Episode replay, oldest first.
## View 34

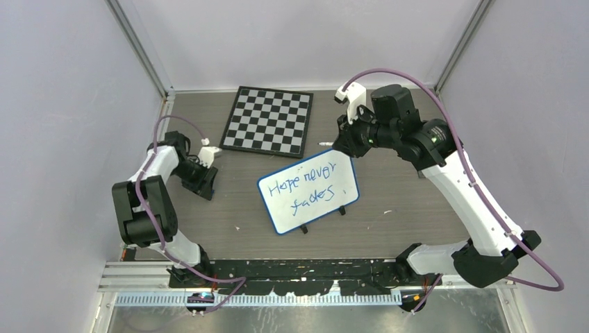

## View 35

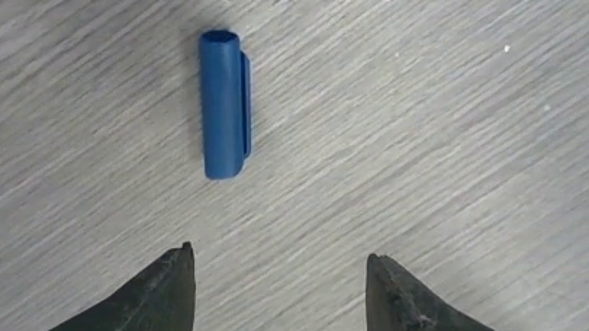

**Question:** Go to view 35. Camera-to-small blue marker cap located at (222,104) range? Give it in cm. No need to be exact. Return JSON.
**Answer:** {"value_cm": 18}

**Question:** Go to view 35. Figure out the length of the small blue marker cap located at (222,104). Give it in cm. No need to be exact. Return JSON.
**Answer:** {"value_cm": 4}

